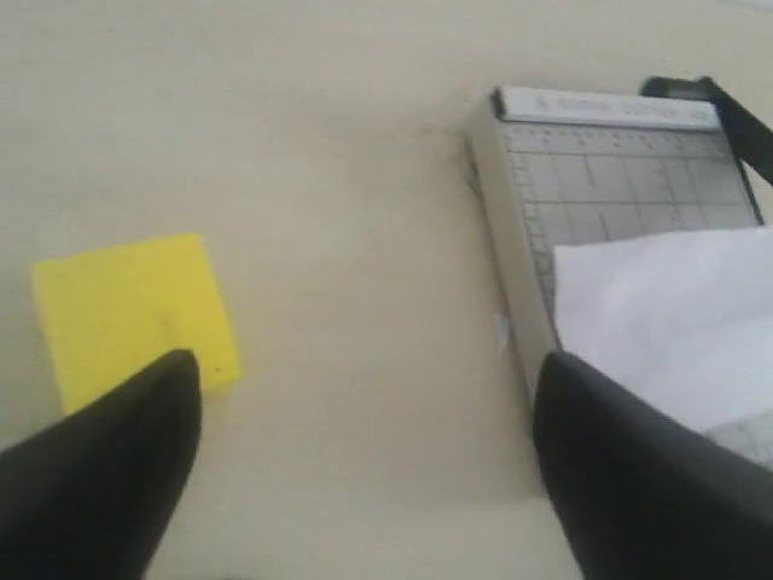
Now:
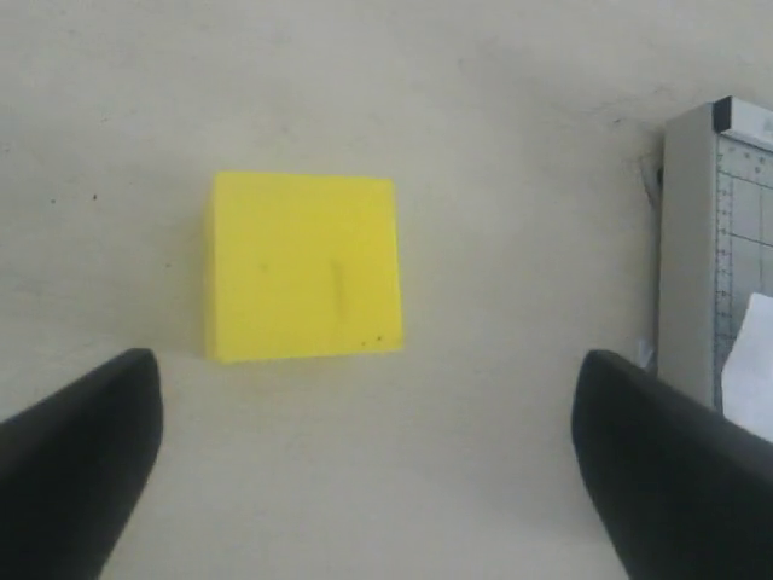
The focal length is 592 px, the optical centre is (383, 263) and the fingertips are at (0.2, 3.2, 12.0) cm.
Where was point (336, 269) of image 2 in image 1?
[163, 320]
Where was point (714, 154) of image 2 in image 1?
[501, 137]
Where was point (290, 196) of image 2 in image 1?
[106, 268]
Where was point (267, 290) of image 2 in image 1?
[101, 353]
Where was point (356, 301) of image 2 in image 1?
[189, 342]
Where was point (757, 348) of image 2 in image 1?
[579, 292]
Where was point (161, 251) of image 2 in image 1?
[24, 348]
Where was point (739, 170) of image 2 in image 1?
[529, 146]
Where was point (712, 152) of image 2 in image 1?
[499, 137]
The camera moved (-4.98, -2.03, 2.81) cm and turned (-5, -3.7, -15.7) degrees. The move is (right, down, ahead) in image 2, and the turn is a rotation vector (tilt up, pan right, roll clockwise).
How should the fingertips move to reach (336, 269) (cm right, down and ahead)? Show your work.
Same point in image 1: (163, 320)
Lens distortion: small
Without the rotation = (163, 320) rotated by (5, 3.7, 15.7) degrees = (205, 213)
Parallax in x = 205 - 336 = -131 px
Pixels from centre = 205 - 383 = -178 px
Depth = (focal length · move right - pixels from centre · move ahead) / parallax = (592 · (-4.98) - (-178) · 2.81) / (-131) = (-2948.16 - (-500.18)) / (-131) = -2447.98 / (-131) = 18.7 cm
Right of the camera = (x - centre x) · depth / focal length = (336 - 383) · 18.7 / 592 = -1.5 cm
Down from the camera = (y - centre y) · depth / focal length = (269 - 263) · 18.7 / 592 = 0.2 cm
From the fingertips = (right, down, depth) - fingertips = (-1.5, 0.2, 18.7) - (0.2, 3.2, 12.0) = (-1.7, -3.0, 6.7) cm
Is that point where the fingertips would close? no
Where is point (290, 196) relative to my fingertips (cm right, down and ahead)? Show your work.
Same point in image 1: (106, 268)
Lens distortion: small
Without the rotation = (106, 268) rotated by (5, 3.7, 15.7) degrees = (164, 149)
Parallax in x = 164 - 290 = -126 px
Pixels from centre = 164 - 383 = -219 px
Depth = (focal length · move right - pixels from centre · move ahead) / parallax = (592 · (-4.98) - (-219) · 2.81) / (-126) = (-2948.16 - (-615.39)) / (-126) = -2332.77 / (-126) = 18.5 cm
Right of the camera = (x - centre x) · depth / focal length = (290 - 383) · 18.5 / 592 = -2.9 cm
Down from the camera = (y - centre y) · depth / focal length = (196 - 263) · 18.5 / 592 = -2.1 cm
From the fingertips = (right, down, depth) - fingertips = (-2.9, -2.1, 18.5) - (0.2, 3.2, 12.0) = (-3.1, -5.3, 6.5) cm
Is that point where the fingertips would close? no
